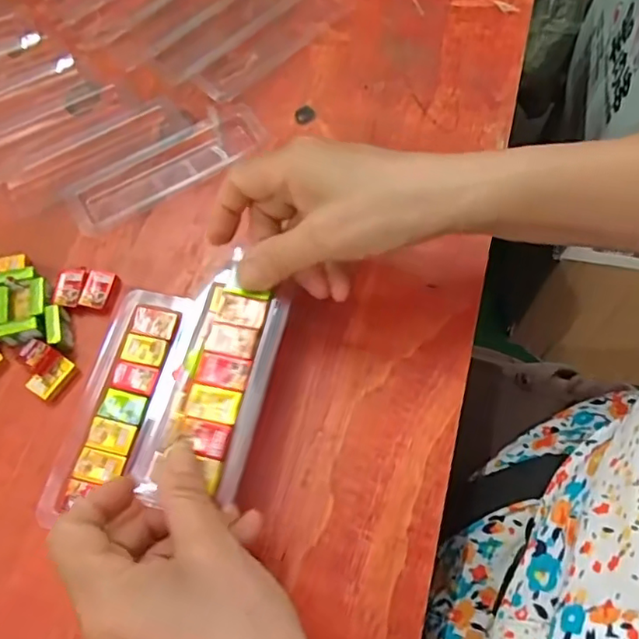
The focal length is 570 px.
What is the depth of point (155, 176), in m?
0.388
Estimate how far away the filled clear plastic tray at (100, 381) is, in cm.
32.1
